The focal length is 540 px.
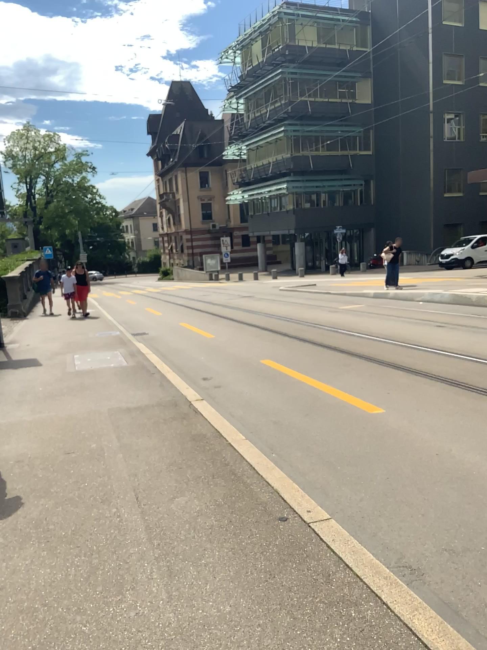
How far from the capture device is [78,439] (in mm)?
4488

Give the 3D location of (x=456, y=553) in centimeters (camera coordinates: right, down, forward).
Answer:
(106, 117, 269)

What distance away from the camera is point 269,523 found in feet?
9.67

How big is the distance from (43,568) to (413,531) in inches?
75.0

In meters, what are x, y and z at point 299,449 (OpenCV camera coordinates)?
(0.43, 1.00, 4.14)

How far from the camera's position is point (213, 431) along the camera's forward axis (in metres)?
4.48

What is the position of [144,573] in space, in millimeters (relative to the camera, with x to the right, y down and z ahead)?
(-455, 1190, 2521)

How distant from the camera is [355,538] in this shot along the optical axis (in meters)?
2.87

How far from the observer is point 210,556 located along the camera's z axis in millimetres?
2645

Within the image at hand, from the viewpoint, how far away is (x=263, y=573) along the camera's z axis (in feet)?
8.12

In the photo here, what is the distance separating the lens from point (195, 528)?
2928mm

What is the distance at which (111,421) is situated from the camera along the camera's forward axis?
4.91 m

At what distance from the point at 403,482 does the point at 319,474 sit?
0.54 metres

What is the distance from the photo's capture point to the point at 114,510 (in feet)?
10.4

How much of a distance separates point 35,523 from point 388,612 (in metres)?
1.96
